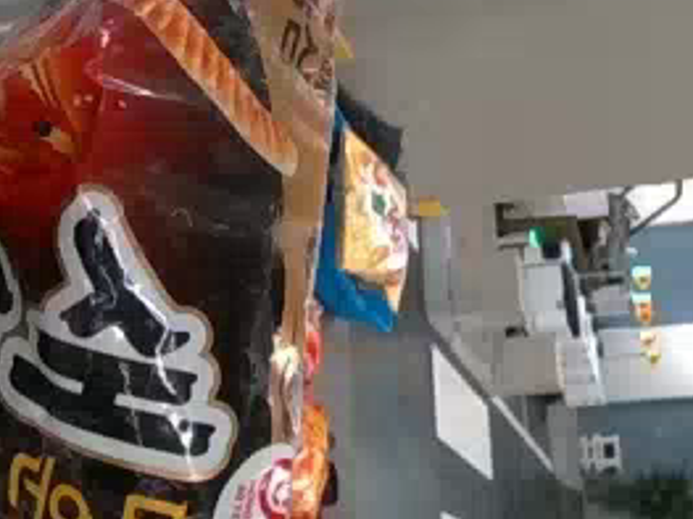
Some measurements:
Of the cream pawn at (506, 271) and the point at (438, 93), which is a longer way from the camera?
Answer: This photo doesn't show any cream pawn.
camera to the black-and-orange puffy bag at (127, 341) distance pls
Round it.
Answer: 13cm
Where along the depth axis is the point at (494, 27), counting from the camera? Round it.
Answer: 159cm
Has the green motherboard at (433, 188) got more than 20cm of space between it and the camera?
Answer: This photo doesn't show any green motherboard.
